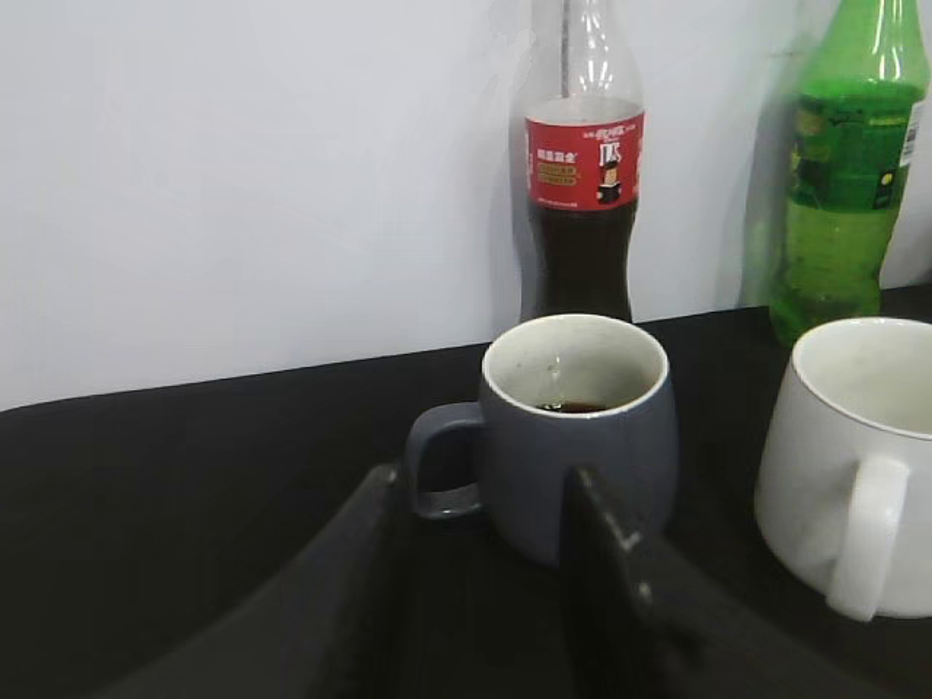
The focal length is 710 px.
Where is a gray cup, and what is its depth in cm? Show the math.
Pixel: (575, 428)
Edge pixels: (405, 450), (675, 431)
Size in the image = √((675 - 405)² + (450 - 431)²) = 271 px
True size ≈ 11.6 cm
Depth = focal length · true size / size in the image = 710 · 11.6 / 271 = 30.4 cm
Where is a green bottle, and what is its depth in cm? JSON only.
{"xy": [852, 162], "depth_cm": 39.2}
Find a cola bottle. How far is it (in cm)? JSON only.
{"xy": [583, 191], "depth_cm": 38.0}
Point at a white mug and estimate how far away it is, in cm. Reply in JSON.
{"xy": [859, 453], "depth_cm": 26.3}
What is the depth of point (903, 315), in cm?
48.7
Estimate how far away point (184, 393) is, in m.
0.459
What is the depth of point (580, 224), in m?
0.390
